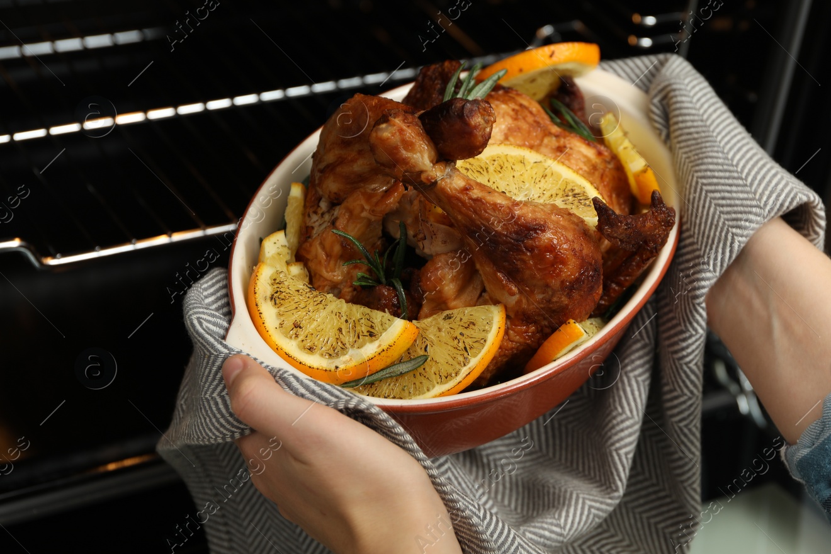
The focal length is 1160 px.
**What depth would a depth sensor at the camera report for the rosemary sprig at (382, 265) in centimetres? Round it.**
56 cm

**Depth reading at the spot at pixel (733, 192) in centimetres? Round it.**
59 cm

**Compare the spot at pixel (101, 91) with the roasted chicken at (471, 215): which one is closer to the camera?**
the roasted chicken at (471, 215)

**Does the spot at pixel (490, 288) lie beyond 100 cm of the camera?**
no

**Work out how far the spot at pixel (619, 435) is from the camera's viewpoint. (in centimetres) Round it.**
61 cm

